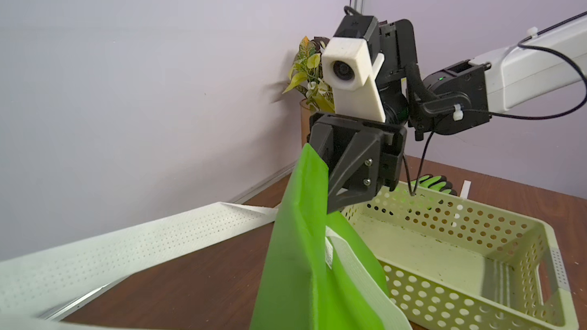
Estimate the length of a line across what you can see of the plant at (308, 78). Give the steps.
Real size ≈ 14.1 cm
Endpoints: (308, 39), (308, 107)
Size in the image = 107 - 39 = 68 px
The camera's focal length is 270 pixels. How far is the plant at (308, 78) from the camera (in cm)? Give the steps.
Distance from the camera = focal length × real size / size in the image = 270 × 14.1 / 68 = 56.0 cm
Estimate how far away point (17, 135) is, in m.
0.292
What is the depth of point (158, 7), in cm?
37.4
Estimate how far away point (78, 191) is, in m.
0.353
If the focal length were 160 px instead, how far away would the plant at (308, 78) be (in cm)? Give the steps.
Distance from the camera = focal length × real size / size in the image = 160 × 14.1 / 68 = 33.2 cm
